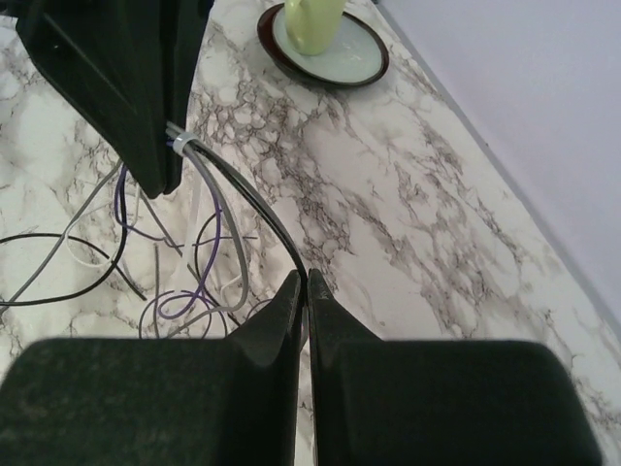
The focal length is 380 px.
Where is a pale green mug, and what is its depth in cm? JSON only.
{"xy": [311, 19], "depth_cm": 49.1}
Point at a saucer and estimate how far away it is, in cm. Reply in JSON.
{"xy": [354, 60], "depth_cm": 56.9}
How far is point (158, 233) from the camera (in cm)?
37.3
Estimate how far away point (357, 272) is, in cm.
40.5
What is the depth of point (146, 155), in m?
0.164
